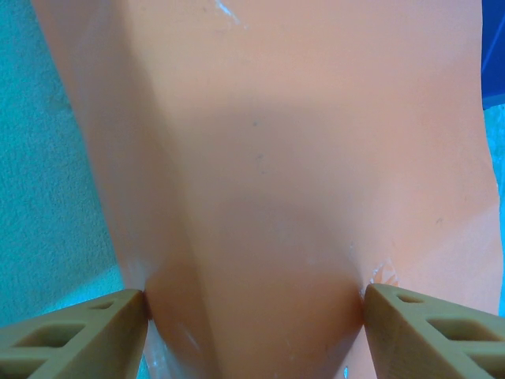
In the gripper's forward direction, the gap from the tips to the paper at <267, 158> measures 0.6 cm.
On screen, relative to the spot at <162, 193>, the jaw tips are lower.
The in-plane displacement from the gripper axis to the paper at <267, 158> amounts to 0.4 cm to the right and 4.4 cm up.
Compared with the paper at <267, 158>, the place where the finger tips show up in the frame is lower.
